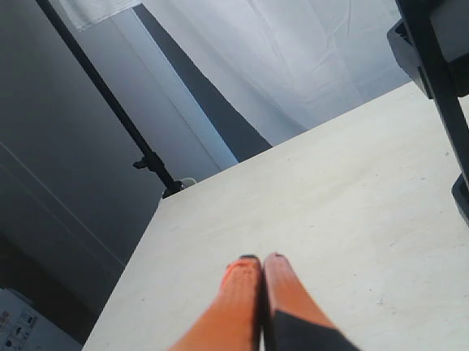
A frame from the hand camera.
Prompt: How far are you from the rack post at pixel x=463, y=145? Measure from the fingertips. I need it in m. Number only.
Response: 0.184

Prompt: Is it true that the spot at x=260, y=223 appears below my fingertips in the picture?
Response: no

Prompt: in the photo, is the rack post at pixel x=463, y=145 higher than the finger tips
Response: yes

